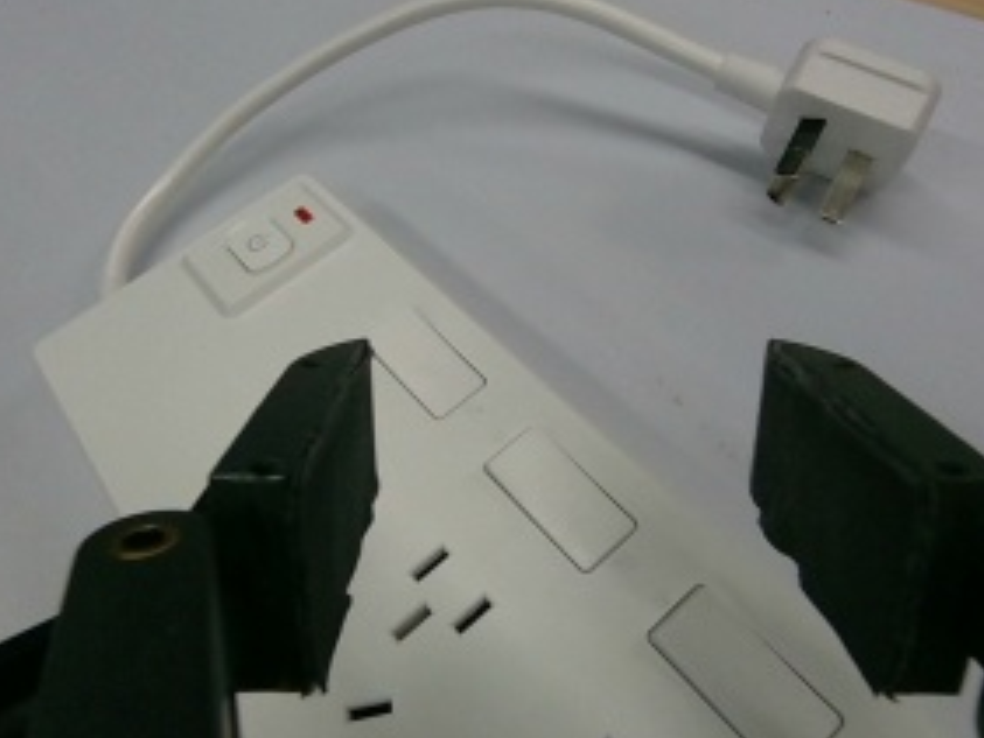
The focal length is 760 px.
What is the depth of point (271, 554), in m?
0.069
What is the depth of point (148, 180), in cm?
26.1
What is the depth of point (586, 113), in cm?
24.7
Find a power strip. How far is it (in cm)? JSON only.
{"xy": [576, 634], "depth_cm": 13.0}
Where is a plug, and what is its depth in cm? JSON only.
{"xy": [852, 103], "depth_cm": 18.3}
